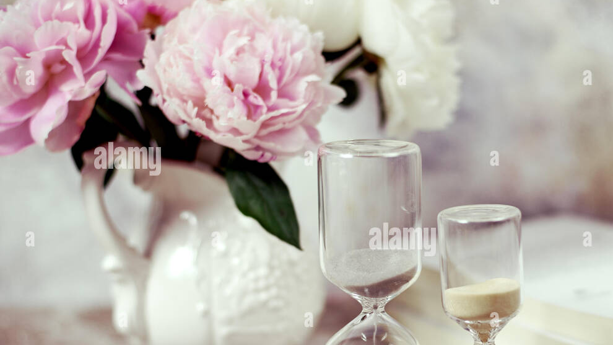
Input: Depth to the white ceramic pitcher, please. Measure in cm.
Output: About 68.3 cm
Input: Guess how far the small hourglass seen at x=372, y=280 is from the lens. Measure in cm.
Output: About 58.7 cm
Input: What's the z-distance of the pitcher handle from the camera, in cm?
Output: About 69.4 cm
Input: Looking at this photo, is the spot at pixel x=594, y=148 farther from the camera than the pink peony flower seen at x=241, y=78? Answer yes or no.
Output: Yes
